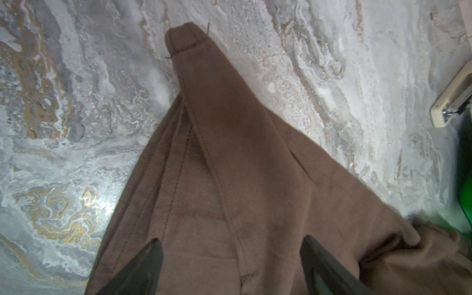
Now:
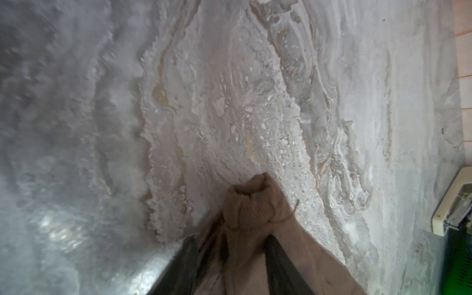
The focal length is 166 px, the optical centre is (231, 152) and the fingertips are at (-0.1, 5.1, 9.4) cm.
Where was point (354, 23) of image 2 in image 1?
out of view
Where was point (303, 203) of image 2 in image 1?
[271, 57]
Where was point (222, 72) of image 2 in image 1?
out of view
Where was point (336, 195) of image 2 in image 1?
[304, 57]
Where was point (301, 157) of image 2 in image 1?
[263, 15]
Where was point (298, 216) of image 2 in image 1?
[266, 67]
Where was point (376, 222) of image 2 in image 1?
[354, 95]
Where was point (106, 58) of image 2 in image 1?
out of view
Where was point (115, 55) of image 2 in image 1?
out of view
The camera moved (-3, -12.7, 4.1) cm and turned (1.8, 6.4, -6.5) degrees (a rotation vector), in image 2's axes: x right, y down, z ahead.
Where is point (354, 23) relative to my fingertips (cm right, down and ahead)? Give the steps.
Same point in image 1: out of view, so can't triangulate
Depth: about 14.8 cm
Right of the camera: about 11.0 cm
Down from the camera: about -10.8 cm
From the fingertips = (right, down, depth) - fingertips = (11.0, -10.8, 14.8) - (-0.1, 5.1, 9.4) = (11.1, -15.9, 5.4) cm
Between the fingers? no
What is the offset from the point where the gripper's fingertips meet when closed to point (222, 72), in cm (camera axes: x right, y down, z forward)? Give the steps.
Same point in image 1: out of view, so can't triangulate
Depth: about 10.1 cm
Right of the camera: about -0.5 cm
Down from the camera: about -4.6 cm
From the fingertips = (right, down, depth) - fingertips = (-0.5, -4.6, 10.1) - (-0.1, 5.1, 9.4) = (-0.4, -9.7, 0.7) cm
Between the fingers? no
